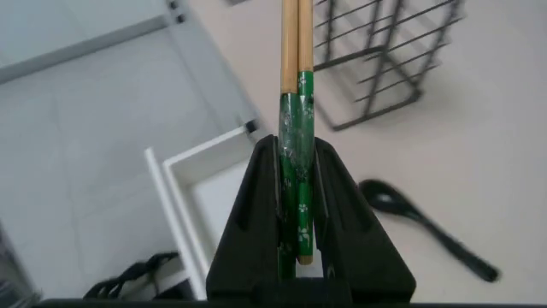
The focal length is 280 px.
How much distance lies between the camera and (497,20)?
558 millimetres

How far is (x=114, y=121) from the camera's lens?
56.54 inches

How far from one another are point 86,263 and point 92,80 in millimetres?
1011

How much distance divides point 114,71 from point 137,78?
0.167 metres

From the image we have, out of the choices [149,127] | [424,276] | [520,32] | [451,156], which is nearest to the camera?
[424,276]

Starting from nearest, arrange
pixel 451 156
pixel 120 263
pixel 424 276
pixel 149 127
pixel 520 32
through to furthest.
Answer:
pixel 424 276, pixel 451 156, pixel 520 32, pixel 120 263, pixel 149 127

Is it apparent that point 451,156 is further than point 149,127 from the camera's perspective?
No

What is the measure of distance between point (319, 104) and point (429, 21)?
12.85 inches

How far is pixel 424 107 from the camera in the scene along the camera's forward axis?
43.8cm

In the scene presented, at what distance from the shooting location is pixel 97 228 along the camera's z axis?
46.50 inches

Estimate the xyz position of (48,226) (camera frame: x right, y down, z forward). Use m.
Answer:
(-0.971, 0.319, 1.205)

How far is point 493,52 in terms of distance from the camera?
1.679 ft

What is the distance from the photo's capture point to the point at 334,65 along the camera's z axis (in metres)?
0.459

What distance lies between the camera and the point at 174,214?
60.6 centimetres

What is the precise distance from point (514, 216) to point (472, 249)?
0.265 ft

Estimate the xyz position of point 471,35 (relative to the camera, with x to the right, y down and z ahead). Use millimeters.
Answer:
(385, -226, 537)

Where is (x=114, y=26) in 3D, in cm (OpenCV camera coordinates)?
(-90.5, -72.0, 159.2)

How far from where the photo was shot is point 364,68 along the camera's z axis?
18.56 inches

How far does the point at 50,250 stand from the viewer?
1156mm

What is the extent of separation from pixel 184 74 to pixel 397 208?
1.459 meters

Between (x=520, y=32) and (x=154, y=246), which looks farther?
(x=154, y=246)

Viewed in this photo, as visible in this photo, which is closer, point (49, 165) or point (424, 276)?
point (424, 276)

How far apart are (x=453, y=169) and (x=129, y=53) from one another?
5.896 ft
